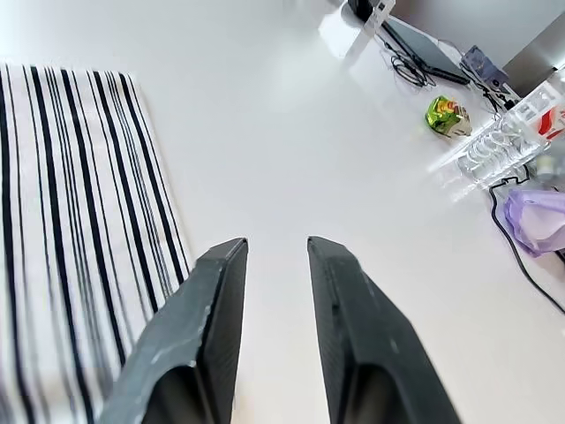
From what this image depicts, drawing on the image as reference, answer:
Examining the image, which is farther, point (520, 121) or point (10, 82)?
point (520, 121)

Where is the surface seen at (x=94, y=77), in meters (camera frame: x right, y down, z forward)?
(-0.151, -0.121, 0.216)

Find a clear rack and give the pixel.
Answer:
[494,151]

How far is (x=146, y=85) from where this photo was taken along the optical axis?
23.8cm

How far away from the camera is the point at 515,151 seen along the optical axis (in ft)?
1.35

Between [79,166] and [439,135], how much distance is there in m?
0.57

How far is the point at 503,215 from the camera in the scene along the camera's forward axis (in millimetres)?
435

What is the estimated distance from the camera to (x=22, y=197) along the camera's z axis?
5.92 inches

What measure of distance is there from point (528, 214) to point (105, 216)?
1.727 ft

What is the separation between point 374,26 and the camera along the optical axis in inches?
25.06

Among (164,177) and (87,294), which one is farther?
(164,177)

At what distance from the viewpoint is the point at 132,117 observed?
214 mm

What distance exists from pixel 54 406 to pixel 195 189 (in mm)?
145

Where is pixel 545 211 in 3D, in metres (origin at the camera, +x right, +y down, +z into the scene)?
(0.382, -0.022, 0.385)

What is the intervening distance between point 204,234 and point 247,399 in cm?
10.6

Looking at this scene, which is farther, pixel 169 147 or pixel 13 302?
pixel 169 147

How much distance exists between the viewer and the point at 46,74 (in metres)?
0.20

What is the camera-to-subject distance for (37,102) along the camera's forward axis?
183 millimetres
